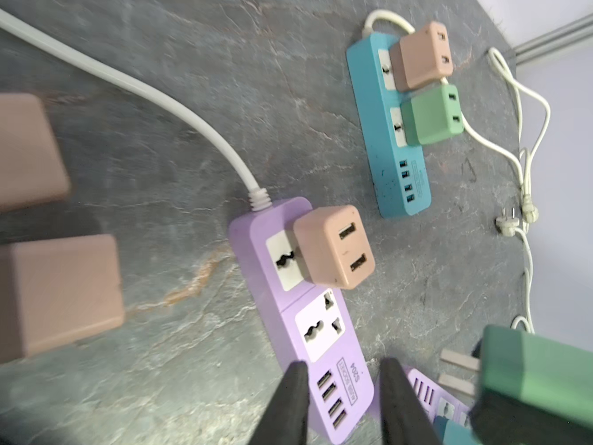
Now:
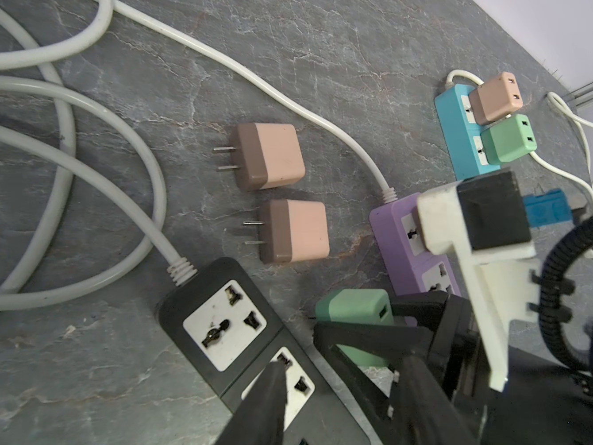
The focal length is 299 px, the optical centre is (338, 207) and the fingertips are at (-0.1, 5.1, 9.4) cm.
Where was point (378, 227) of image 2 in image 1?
[238, 249]
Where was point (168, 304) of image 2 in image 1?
out of view
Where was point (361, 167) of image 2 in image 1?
[216, 157]
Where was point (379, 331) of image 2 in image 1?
out of view
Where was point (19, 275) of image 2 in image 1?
out of view
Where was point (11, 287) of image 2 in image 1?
out of view
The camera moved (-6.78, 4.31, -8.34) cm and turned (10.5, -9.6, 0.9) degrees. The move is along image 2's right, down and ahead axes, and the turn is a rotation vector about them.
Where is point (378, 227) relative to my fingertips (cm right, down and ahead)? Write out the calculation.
In image 1: (238, 249)
Lens distortion: small
Without the rotation = (238, 249) rotated by (-10.5, 9.6, -0.9) degrees = (289, 305)
Disparity in x = 289 - 378 = -89 px
Pixels from centre = 289 - 338 = -49 px
Depth = (focal length × move right - pixels from centre × move ahead) / disparity = (299 × (-6.78) - (-49) × (-8.34)) / (-89) = (-2027.22 - 408.66) / (-89) = -2435.88 / (-89) = 27.4 cm
Right of the camera = (x - centre x) × depth / focal length = (378 - 338) × 27.4 / 299 = 3.7 cm
Down from the camera = (y - centre y) × depth / focal length = (227 - 207) × 27.4 / 299 = 1.8 cm
Offset = (right, down, depth) - fingertips = (3.7, 1.8, 27.4) - (-0.1, 5.1, 9.4) = (3.8, -3.3, 18.0) cm
If I closed now, would that point be between the fingertips? no
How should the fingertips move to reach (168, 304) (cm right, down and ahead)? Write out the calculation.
In image 1: out of view, so can't triangulate
Depth by eye ≈ 15.7 cm
Right of the camera ≈ -8.9 cm
Down from the camera ≈ 4.8 cm
Offset = (right, down, depth) - fingertips = (-8.9, 4.8, 15.7) - (-0.1, 5.1, 9.4) = (-8.8, -0.3, 6.3) cm
If I closed now, would that point be between the fingertips? no
